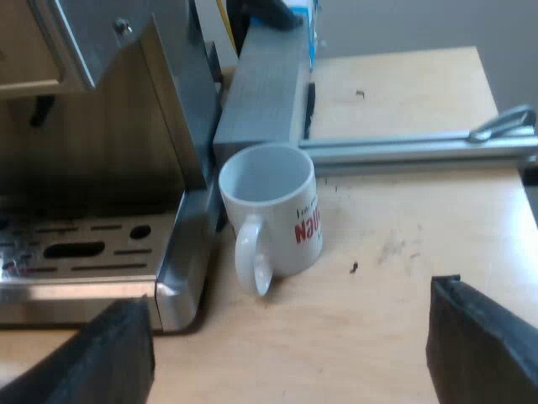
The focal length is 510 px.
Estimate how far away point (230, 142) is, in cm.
49.9
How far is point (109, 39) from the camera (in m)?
0.32
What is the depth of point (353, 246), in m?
0.48
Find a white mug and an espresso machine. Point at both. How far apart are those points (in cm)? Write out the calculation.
White mug: pixel (267, 180), depth ≈ 47.2 cm
Espresso machine: pixel (111, 104), depth ≈ 43.9 cm
Offset across the image ≈ 14.6 cm
Depth offset = 47.2 - 43.9 = 3.3 cm
Distance = √(offset across the image² + depth offset²) = √(14.6² + 3.3²) = 15.0 cm
